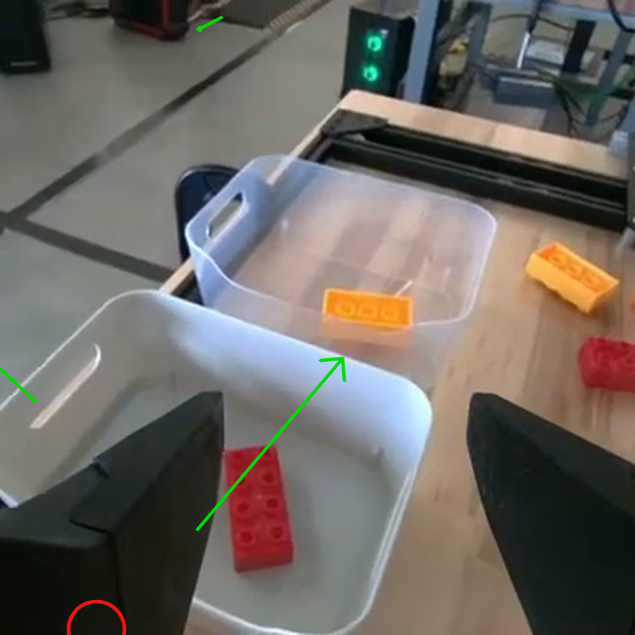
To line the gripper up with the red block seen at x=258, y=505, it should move 35 mm to the left and 138 mm down.
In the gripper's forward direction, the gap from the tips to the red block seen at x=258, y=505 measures 154 mm.
